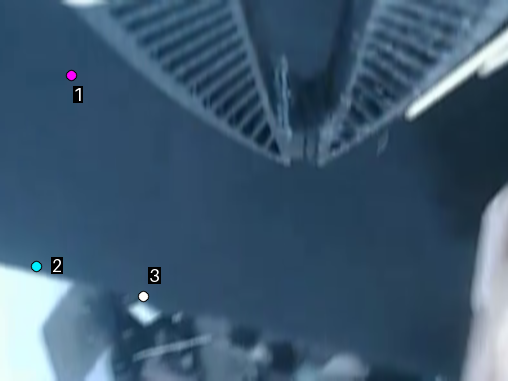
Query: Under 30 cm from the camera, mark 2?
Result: No
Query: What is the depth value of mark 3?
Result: 39.4 cm
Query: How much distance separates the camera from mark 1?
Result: 31.5 cm
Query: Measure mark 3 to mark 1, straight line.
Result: 15.5 cm
